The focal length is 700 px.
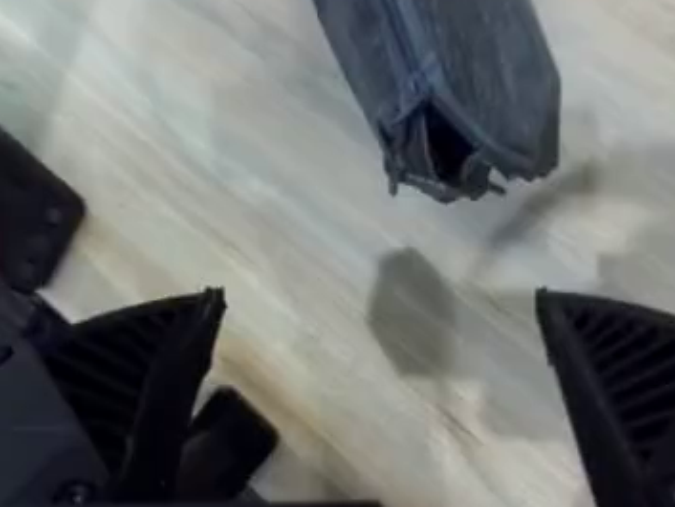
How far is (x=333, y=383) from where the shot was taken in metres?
0.378

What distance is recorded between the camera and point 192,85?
0.383m

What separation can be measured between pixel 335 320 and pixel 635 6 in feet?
0.681

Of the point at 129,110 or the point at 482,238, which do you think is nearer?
the point at 482,238

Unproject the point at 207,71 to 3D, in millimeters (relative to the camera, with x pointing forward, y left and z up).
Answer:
(379, 70, 98)

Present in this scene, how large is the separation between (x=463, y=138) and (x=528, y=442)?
6.57 inches

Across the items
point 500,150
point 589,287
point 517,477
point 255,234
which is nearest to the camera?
point 500,150

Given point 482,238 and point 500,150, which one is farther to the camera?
point 482,238

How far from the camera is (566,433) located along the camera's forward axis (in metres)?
0.335

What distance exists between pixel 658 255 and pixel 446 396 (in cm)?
12.4

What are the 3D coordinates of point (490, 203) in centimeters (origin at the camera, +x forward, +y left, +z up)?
(33.2, -7.3, 2.4)

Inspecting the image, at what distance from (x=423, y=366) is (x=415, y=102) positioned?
6.19 inches

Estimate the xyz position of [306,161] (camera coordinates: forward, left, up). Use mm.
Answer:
(365, 16, 48)

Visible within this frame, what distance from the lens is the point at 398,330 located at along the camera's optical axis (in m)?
0.359

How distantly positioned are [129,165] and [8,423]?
297mm

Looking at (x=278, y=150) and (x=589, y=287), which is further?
(x=278, y=150)

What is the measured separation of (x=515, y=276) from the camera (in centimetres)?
33.3

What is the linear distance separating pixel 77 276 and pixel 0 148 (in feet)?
0.288

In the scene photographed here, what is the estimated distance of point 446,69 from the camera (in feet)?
0.804

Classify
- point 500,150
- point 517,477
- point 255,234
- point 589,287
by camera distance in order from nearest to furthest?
point 500,150
point 589,287
point 517,477
point 255,234

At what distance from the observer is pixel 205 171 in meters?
0.388

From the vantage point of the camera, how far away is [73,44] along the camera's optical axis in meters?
0.408

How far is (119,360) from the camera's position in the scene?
0.154 meters
